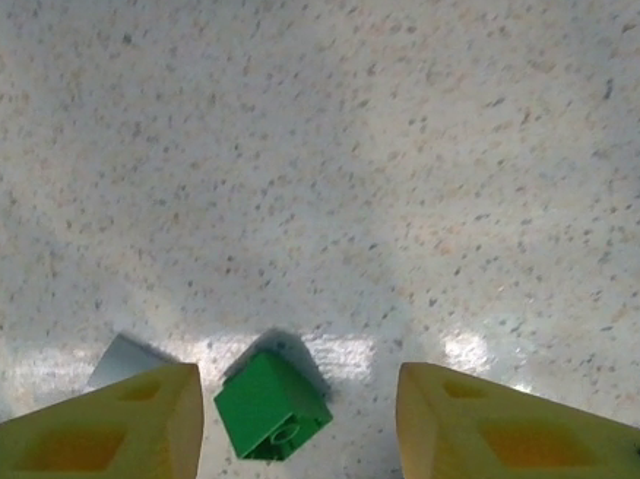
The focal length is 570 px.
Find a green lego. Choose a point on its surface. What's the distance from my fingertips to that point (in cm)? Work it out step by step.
Where the fingertips would meet: at (298, 392), depth ≈ 9.3 cm
Green lego: at (271, 406), depth ≈ 22.7 cm
Ahead = object depth - fingertip depth = 22.7 - 9.3 = 13.4 cm
Right of the fingertips ≈ -0.9 cm
Down from the fingertips ≈ 5.6 cm
Distance = √(ahead² + right² + down²) = √(13.4² + (-0.9)² + 5.6²) = 14.6 cm
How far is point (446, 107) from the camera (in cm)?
22.7
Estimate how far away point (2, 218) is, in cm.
24.9
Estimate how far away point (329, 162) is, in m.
0.235
